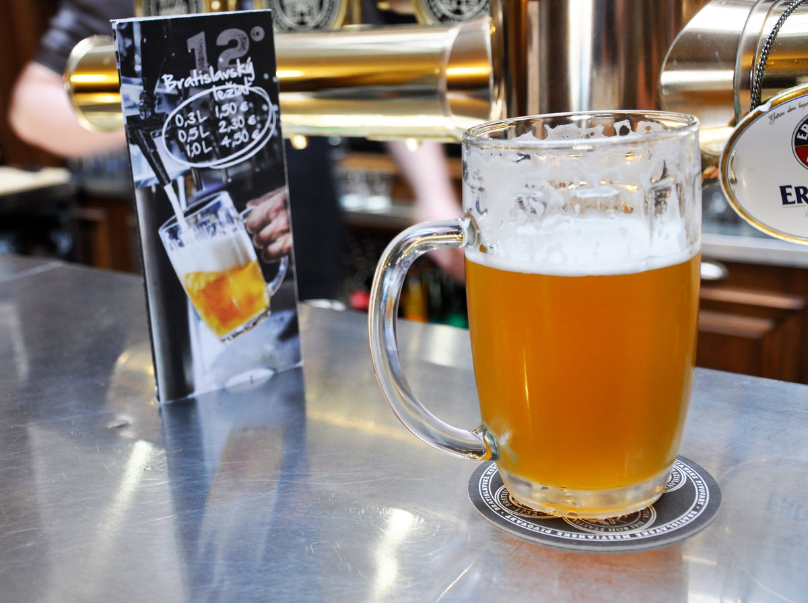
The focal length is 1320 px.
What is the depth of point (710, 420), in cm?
60.9
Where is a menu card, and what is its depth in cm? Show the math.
Position in the image: (210, 198)
Edge pixels: (194, 17), (229, 388)
Size in pixels = √((229 - 194)² + (388 - 17)²) = 373 px
Actual size ≈ 18.7 cm
Distance = focal length × actual size / size in pixels = 1320 × 18.7 / 373 = 66.2 cm
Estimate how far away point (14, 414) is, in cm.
66.3
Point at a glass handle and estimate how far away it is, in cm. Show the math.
Position in the image: (389, 342)
Edge pixels: (404, 231), (431, 444)
Size in pixels = √((431 - 404)² + (444 - 231)²) = 215 px
Actual size ≈ 8.7 cm
Distance = focal length × actual size / size in pixels = 1320 × 8.7 / 215 = 53.4 cm
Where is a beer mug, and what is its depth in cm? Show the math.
Position in the image: (566, 305)
Edge pixels: (550, 512), (582, 114)
Size in pixels = √((582 - 550)² + (512 - 114)²) = 399 px
Actual size ≈ 15.4 cm
Distance = focal length × actual size / size in pixels = 1320 × 15.4 / 399 = 50.9 cm
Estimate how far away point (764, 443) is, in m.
0.580
